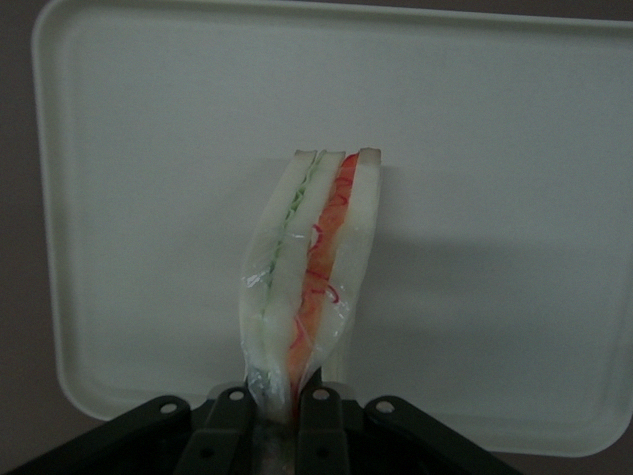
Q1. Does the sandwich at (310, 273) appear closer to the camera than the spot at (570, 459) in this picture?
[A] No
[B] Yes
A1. [B] Yes

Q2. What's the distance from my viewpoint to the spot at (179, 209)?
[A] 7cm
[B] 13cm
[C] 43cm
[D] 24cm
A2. [D] 24cm

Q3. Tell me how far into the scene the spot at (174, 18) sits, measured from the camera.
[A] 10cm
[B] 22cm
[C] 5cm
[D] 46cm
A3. [B] 22cm

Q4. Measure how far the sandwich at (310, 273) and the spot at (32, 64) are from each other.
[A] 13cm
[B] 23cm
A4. [B] 23cm

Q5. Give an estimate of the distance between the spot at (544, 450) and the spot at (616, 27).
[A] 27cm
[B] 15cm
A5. [A] 27cm

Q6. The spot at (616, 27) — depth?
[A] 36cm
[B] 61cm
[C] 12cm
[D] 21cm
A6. [D] 21cm

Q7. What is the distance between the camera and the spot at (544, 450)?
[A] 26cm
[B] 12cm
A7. [A] 26cm

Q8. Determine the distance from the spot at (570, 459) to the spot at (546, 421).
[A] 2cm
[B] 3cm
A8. [B] 3cm

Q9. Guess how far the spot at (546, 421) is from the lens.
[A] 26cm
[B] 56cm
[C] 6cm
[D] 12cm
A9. [A] 26cm

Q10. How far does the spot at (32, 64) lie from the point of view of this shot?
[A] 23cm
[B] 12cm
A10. [A] 23cm

